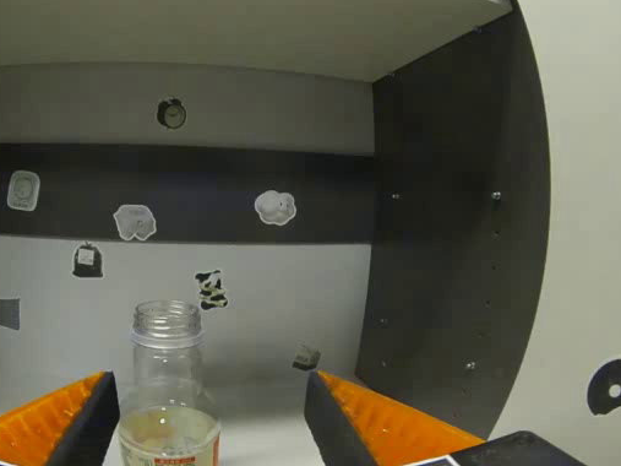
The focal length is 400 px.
which farther the point at (x=361, y=411) or the point at (x=165, y=136): the point at (x=165, y=136)
the point at (x=486, y=364) / the point at (x=211, y=377) distance: 30 centimetres
depth offset the point at (x=290, y=277) relative to the point at (x=486, y=364): 16 centimetres
closer to viewer the point at (x=150, y=320) vs the point at (x=211, y=377): the point at (x=150, y=320)
the point at (x=550, y=221) z-depth: 22 centimetres
